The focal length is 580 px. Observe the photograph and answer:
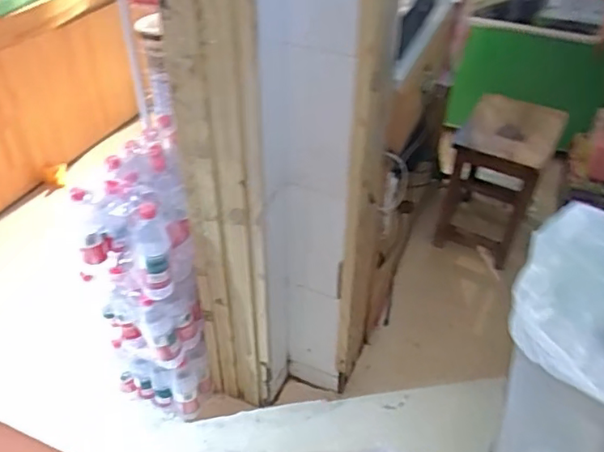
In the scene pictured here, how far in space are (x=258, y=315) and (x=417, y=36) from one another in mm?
715

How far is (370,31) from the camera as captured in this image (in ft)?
3.05

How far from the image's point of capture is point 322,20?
124.0 centimetres

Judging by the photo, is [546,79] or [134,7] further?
[546,79]

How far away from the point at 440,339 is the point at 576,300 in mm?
1023

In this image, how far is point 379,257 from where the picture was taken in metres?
1.51

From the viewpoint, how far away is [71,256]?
7.173 ft

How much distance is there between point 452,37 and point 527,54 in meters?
0.57

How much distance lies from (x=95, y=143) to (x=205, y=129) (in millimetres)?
1562

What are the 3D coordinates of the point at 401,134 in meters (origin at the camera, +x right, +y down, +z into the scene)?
(0.215, -0.198, 1.241)

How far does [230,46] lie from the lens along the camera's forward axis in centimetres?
91.8

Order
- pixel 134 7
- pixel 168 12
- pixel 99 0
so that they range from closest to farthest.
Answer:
pixel 168 12 < pixel 134 7 < pixel 99 0

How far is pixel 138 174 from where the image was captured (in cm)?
129.1

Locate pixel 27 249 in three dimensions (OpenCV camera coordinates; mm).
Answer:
(-1031, 87, 2169)

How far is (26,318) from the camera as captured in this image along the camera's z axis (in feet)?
7.03

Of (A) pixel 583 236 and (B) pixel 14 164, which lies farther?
(B) pixel 14 164

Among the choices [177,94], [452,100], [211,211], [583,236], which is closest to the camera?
[583,236]

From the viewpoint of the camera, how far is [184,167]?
43.86 inches

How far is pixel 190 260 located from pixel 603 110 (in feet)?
5.31

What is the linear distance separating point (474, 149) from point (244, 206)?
2.883 ft

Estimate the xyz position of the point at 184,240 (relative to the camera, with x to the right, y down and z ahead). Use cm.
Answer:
(-26.5, 3.2, 129.7)

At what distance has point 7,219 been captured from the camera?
215.3 cm
